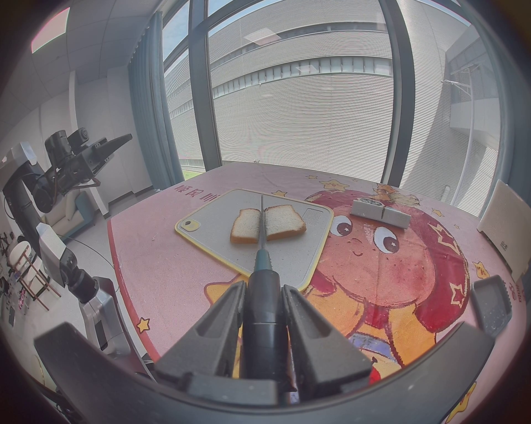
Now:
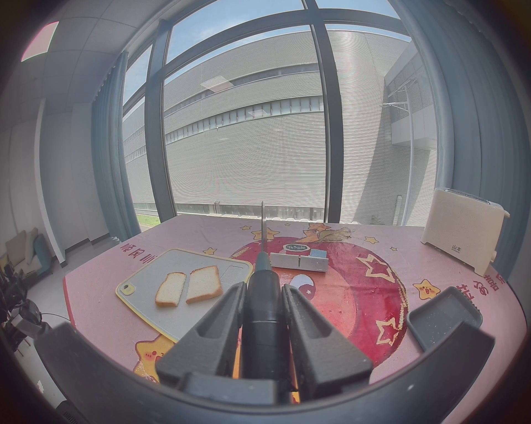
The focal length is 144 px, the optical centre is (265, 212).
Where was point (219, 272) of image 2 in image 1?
[297, 212]
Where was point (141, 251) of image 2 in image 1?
[200, 191]
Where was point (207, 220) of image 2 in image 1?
[267, 168]
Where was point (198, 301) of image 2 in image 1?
[281, 238]
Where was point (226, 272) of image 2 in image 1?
[306, 214]
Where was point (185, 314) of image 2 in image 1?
[268, 251]
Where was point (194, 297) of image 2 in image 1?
[275, 232]
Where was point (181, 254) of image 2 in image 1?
[248, 194]
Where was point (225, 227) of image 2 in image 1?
[289, 175]
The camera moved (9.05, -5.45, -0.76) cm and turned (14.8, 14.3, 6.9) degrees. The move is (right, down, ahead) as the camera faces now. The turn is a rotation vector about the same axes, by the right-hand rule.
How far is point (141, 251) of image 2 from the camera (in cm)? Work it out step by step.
In image 1: (200, 191)
Lens distortion: too large to triangulate
Depth by eye ≈ 34.2 cm
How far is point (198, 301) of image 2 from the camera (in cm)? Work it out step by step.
In image 1: (281, 238)
Lens distortion: too large to triangulate
Depth by eye ≈ 19.8 cm
